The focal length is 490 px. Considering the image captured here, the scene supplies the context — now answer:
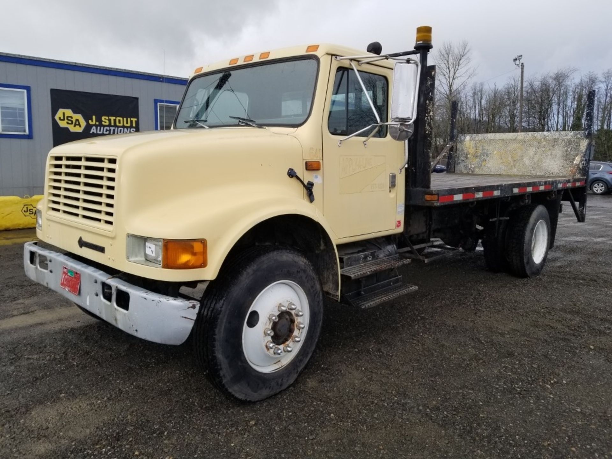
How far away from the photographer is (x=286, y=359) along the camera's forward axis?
3.33 metres

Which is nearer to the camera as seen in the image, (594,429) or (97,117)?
(594,429)

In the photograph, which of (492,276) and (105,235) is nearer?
(105,235)

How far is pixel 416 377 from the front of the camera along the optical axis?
3.58 meters

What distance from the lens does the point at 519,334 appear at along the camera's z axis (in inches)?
175

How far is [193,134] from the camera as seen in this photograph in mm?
3307

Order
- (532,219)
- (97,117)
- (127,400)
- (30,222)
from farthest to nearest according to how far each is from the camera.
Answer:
(97,117) > (30,222) > (532,219) > (127,400)

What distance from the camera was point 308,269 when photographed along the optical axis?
3354 mm

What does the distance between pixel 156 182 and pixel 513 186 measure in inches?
172

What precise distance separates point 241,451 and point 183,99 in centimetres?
323

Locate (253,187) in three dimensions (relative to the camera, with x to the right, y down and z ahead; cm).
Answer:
(-35, -28, 327)

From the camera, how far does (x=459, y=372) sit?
12.0 ft

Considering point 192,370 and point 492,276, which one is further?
point 492,276

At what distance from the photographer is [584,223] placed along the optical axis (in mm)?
11703

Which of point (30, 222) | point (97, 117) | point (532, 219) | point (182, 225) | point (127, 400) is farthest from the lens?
point (97, 117)

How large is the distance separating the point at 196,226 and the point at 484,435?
6.77 feet

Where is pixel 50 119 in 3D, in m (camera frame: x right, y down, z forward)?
(-5.73, -2.47, 10.98)

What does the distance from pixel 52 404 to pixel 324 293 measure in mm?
2033

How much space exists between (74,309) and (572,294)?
551 centimetres

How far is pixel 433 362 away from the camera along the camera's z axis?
151 inches

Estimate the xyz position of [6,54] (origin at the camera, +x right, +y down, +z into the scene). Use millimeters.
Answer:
(-6161, -3590, 10062)

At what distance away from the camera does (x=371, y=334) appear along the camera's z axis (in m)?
4.41

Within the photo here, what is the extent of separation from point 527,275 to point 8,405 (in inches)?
229
